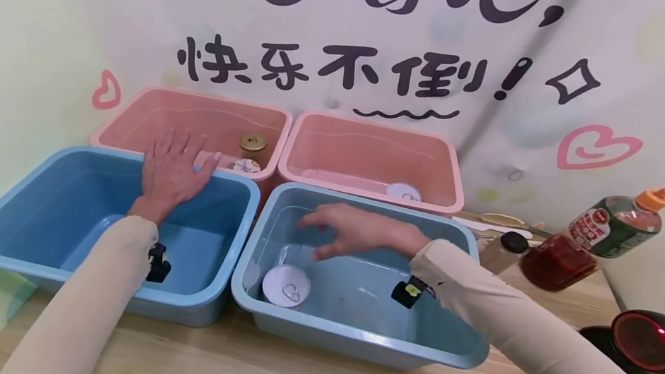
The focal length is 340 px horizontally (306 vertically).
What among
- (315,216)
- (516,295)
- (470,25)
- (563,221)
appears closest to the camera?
(516,295)

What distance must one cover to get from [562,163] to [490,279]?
17.08 inches

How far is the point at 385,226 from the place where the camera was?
414 millimetres

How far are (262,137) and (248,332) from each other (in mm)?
383

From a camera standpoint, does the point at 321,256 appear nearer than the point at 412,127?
Yes

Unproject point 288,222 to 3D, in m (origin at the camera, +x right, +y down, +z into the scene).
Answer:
(-0.079, 0.069, 0.603)

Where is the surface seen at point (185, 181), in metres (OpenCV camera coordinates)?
(-0.218, -0.010, 0.486)

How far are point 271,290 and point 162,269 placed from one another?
0.554 feet

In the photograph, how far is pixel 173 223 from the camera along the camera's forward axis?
647mm

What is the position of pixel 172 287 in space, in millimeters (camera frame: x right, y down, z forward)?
(-329, 228, 686)

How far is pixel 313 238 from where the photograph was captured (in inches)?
25.56

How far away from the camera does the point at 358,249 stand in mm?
424

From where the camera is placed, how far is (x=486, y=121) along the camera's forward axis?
2.106 feet

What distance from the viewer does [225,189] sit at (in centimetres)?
54.7

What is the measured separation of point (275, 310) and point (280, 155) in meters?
0.294

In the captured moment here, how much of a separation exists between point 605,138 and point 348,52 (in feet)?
1.556

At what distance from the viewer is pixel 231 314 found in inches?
22.41

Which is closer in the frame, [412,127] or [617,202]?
[617,202]

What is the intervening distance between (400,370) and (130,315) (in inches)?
17.27

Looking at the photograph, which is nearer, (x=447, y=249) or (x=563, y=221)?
(x=447, y=249)

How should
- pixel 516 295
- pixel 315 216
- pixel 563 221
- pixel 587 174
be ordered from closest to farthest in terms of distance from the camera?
pixel 516 295 → pixel 315 216 → pixel 587 174 → pixel 563 221

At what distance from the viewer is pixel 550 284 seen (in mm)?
684

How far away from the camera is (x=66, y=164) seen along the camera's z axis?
478 mm
